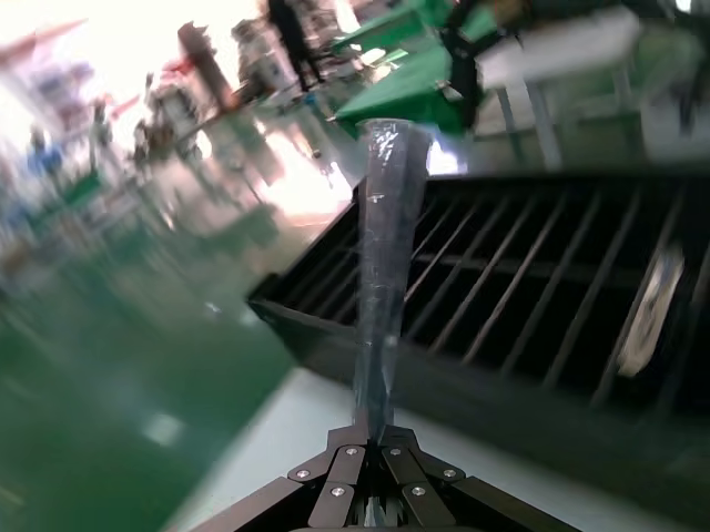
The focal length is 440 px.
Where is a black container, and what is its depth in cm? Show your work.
Location: (492, 272)
Edges: (551, 175), (551, 468)
Span in the image = 468 - 175 = 293 px
Physical span ≈ 33.5 cm
Distance from the camera = focal length × physical span / span in the image = 440 × 33.5 / 293 = 50.3 cm
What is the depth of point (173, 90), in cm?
418.7
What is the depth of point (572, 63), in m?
1.220
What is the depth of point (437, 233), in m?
0.608
